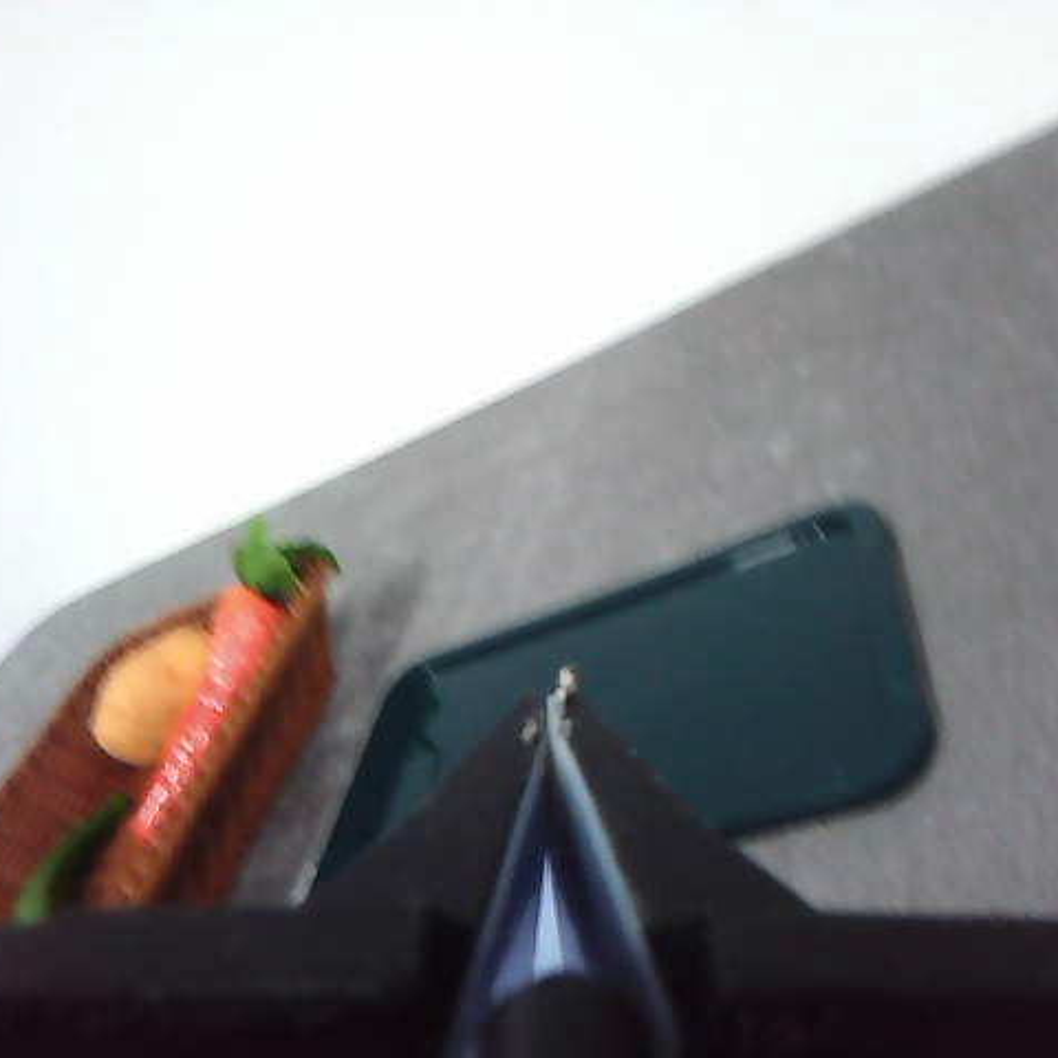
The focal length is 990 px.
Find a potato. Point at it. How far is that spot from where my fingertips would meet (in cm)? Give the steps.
Where the fingertips would meet: at (556, 764), depth ≈ 12.3 cm
Potato: at (146, 688), depth ≈ 54.8 cm
Forward = object depth − fingertip depth = 54.8 − 12.3 = 42.5 cm
Right of the fingertips ≈ -22.2 cm
Down from the fingertips ≈ 6.0 cm
Straight-line distance = √(forward² + right² + down²) = √(42.5² + (-22.2)² + 6.0²) = 48.3 cm
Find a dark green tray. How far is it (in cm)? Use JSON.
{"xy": [759, 671], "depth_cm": 39.4}
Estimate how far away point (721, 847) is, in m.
0.09
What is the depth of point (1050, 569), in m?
0.36
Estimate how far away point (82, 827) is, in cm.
55.6
